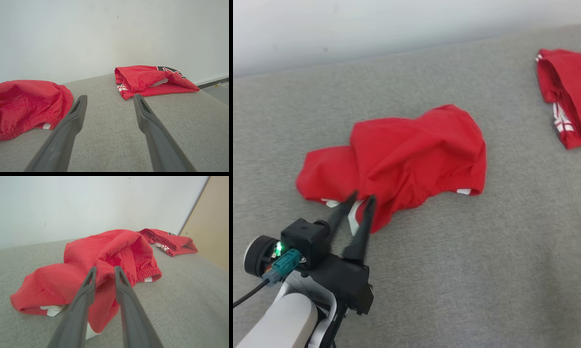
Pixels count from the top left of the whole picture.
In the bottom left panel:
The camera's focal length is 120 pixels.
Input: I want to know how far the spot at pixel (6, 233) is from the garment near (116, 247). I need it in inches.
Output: about 16.2 inches
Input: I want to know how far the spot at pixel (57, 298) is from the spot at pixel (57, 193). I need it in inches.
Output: about 15.8 inches
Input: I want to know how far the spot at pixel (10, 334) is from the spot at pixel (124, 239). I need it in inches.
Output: about 7.3 inches
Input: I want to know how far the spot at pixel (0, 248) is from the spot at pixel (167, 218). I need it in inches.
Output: about 40.2 inches
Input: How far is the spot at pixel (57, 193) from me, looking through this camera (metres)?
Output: about 0.389 metres
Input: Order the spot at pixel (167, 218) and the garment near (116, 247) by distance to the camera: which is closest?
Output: the garment near (116, 247)
